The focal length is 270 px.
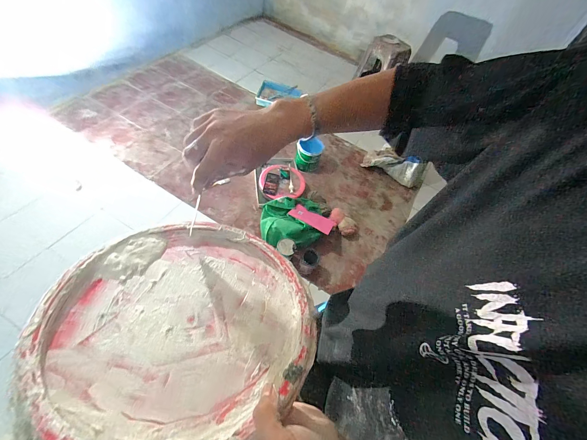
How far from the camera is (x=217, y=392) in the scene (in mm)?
280

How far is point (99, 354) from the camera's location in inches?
11.05

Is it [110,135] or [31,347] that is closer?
[31,347]

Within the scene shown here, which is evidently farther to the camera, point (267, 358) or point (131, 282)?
point (131, 282)

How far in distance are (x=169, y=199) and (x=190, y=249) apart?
5.035ft

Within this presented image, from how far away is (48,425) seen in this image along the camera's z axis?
0.22m

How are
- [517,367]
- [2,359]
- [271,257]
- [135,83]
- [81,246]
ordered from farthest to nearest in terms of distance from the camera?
[135,83]
[81,246]
[2,359]
[271,257]
[517,367]

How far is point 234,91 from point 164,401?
7.916 feet

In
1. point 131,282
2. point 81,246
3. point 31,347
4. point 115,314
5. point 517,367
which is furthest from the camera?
point 81,246

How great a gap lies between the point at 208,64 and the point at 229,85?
0.41 m

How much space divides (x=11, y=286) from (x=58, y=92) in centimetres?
125.6

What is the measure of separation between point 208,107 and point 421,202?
1.80 metres

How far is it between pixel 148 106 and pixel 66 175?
0.76 metres

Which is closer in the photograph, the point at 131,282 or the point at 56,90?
the point at 131,282

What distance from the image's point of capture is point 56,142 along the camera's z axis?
1.72 m

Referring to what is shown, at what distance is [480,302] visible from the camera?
217 mm

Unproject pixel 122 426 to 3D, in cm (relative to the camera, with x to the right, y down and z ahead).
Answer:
(-15.4, 18.6, 24.3)

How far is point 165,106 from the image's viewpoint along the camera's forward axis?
6.608 feet

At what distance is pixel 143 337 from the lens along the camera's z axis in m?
0.30

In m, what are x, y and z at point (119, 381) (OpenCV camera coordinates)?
(-0.173, 0.161, 0.268)

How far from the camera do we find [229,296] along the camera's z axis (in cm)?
36.4

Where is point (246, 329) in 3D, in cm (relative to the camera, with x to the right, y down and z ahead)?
(-5.9, 13.6, 33.6)

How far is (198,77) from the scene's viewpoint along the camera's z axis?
233.2 centimetres
